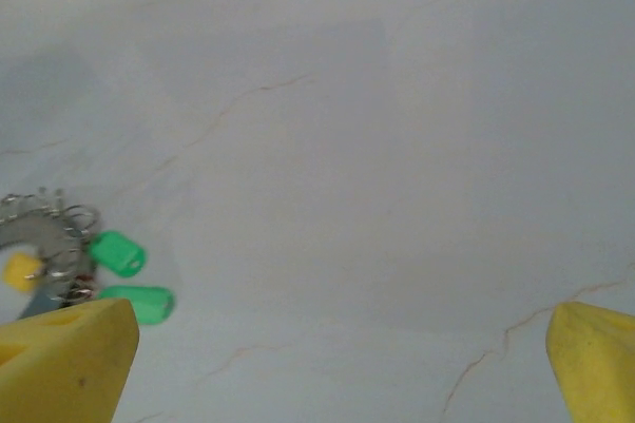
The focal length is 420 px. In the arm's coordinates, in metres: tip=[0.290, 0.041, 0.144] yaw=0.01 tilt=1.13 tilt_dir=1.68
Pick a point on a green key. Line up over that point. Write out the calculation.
Green key: at (113, 251)
Going straight down, the gripper lands at: (394, 406)
Offset right in the image ≈ -0.180 m
Offset up in the image ≈ 0.093 m
Image right, in the arm's axes = (cos(yaw), sin(yaw)) = (cos(0.01), sin(0.01)) = (1.000, 0.010)
Image up, in the arm's axes = (-sin(yaw), cos(yaw)) = (-0.010, 1.000)
Move = offset right × image right + offset up × image up = -0.180 × (1.000, 0.010) + 0.093 × (-0.010, 1.000) = (-0.181, 0.091) m
Target = tip + move = (0.290, 0.041) + (-0.181, 0.091) = (0.109, 0.132) m
Distance to move = √((-0.181)² + 0.091²) = 0.203 m
Lined up to begin with (within 0.02 m)? 0.203 ≥ 0.02, so no
